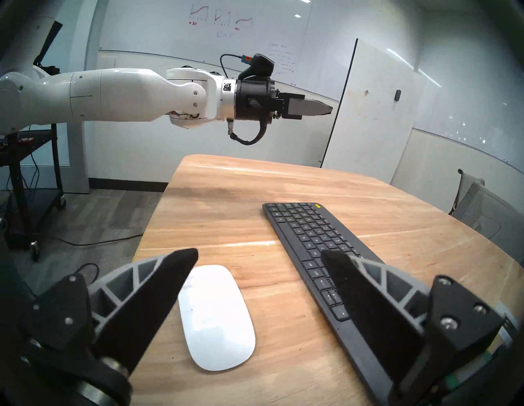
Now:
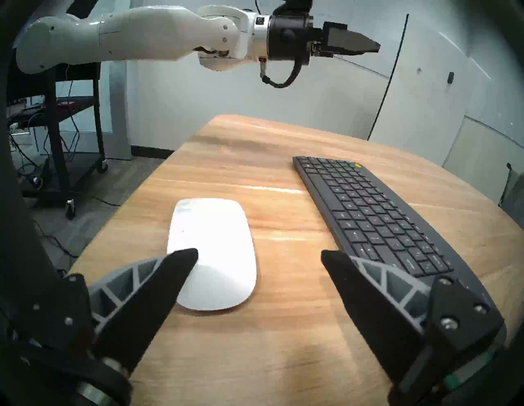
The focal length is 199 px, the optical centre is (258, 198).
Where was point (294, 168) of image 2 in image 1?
[265, 216]
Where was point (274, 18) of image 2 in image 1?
[239, 83]
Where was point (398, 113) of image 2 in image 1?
[348, 134]
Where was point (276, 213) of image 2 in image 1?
[257, 269]
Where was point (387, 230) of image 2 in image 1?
hidden
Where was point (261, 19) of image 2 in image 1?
[228, 85]
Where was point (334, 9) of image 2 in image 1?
[287, 39]
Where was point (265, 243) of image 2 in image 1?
[253, 302]
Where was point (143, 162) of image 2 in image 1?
[102, 195]
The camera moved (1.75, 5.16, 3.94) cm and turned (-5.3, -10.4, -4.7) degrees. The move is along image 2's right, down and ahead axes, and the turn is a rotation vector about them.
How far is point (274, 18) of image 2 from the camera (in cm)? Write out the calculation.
Match in image 1: (239, 83)
Lens distortion: too large to triangulate
Depth ≈ 26.5 cm
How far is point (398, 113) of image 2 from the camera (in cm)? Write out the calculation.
Match in image 1: (348, 134)
Lens distortion: too large to triangulate
Depth ≈ 171.1 cm
